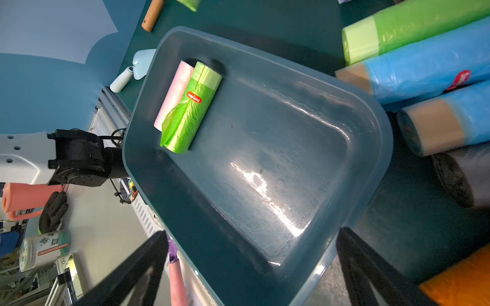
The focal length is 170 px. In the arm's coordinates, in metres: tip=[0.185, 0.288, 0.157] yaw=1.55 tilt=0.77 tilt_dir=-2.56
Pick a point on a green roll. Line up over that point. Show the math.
Green roll: at (182, 120)
Where the gripper would land: (303, 204)
Gap right in the image ≈ -0.177 m
Gap up in the image ≈ 0.117 m
Image right, in the arm's axes = (cos(yaw), sin(yaw)) = (cos(1.55), sin(1.55)) = (0.021, 1.000)
Image up, in the arm's axes = (-sin(yaw), cos(yaw)) = (-1.000, 0.021)
Move = gap right × image right + gap up × image up = -0.177 × (0.021, 1.000) + 0.117 × (-1.000, 0.021) = (-0.121, -0.175) m
Goal = tip + move = (0.185, 0.288) + (-0.121, -0.175) = (0.064, 0.113) m
Length of the move = √((-0.121)² + (-0.175)²) = 0.213 m
Lined up already (within 0.02 m)? 0.213 ≥ 0.02, so no
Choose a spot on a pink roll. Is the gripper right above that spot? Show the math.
Pink roll: at (184, 70)
Where the gripper would land: (303, 204)
Gap right in the image ≈ -0.183 m
Gap up in the image ≈ 0.203 m
Image right, in the arm's axes = (cos(yaw), sin(yaw)) = (cos(1.55), sin(1.55)) = (0.021, 1.000)
Image up, in the arm's axes = (-sin(yaw), cos(yaw)) = (-1.000, 0.021)
Move = gap right × image right + gap up × image up = -0.183 × (0.021, 1.000) + 0.203 × (-1.000, 0.021) = (-0.207, -0.179) m
Goal = tip + move = (0.185, 0.288) + (-0.207, -0.179) = (-0.022, 0.109) m
Length of the move = √((-0.207)² + (-0.179)²) = 0.274 m
Lined up (within 0.02 m)? 0.274 ≥ 0.02, so no
